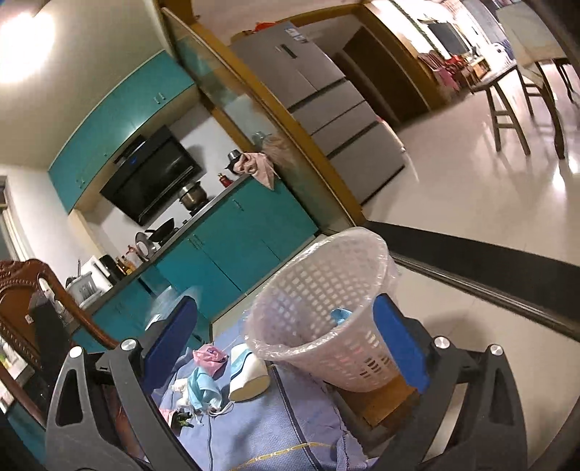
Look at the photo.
### Can the camera see the blue mask right now? Return a boolean.
True

### What is the direct line distance between the point at (192,102) and the point at (161,293)? [metres] Round it.
~1.9 meters.

### What distance separates the white lattice basket at (323,290) from the point at (187,237)? [metres] Round it.
~1.5 meters.

### ok so the point at (436,167) and the point at (395,113), which one is further away from the camera in this shot
The point at (395,113).

